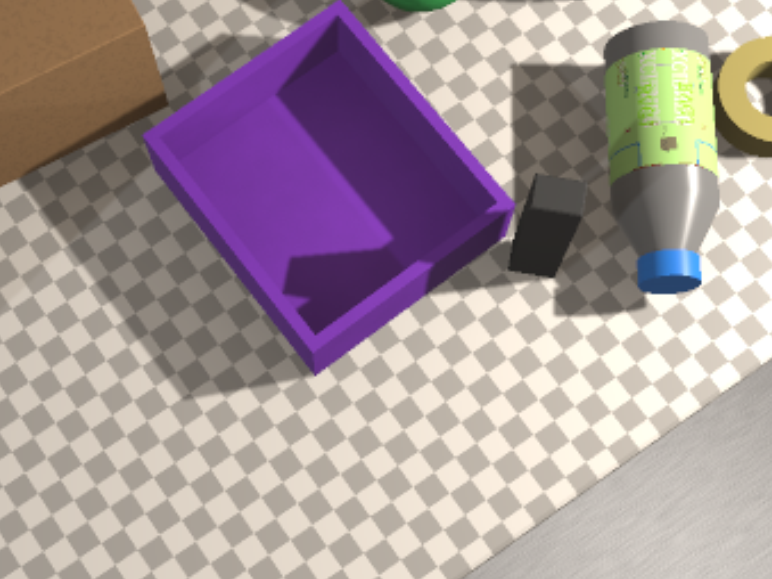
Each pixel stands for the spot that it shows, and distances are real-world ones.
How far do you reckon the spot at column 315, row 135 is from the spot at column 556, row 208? 6.1 inches
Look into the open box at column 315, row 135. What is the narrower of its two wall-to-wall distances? 4.3 inches
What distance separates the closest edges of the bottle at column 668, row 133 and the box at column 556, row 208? 1.0 inches
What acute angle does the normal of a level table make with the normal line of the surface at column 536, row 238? 90 deg
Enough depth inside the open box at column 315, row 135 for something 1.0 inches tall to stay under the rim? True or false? true
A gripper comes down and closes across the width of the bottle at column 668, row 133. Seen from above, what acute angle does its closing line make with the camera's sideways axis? 4 deg
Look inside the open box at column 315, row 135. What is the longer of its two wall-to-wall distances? 5.1 inches
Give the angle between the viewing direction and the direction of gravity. 18 deg
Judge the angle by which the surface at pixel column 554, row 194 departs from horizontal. 0 deg
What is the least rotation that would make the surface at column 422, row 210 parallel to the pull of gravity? 90 deg
